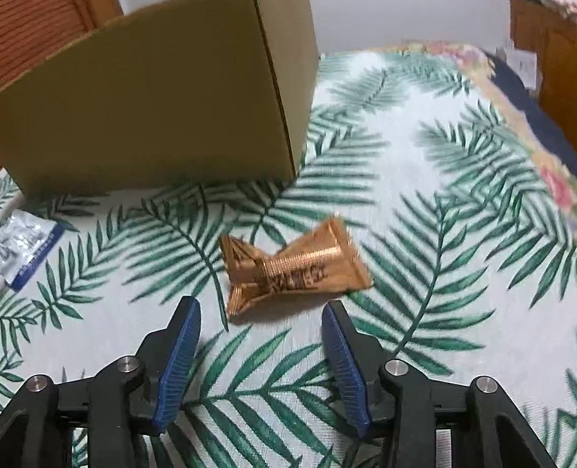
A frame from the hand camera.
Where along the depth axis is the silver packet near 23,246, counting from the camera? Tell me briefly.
The silver packet near 23,246 sits about 0.187 m away.

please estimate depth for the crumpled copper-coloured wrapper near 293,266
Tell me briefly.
About 0.131 m from the camera.

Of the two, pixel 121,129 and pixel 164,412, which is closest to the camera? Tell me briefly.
The nearer one is pixel 164,412.

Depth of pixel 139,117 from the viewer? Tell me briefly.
Approximately 0.168 m.

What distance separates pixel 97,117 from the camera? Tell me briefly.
Depth: 0.170 m.

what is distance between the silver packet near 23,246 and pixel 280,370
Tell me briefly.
Around 0.223 m.

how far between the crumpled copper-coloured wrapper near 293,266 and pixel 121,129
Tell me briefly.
About 0.144 m apart.

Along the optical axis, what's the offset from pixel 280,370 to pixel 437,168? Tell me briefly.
0.063 m more distance.

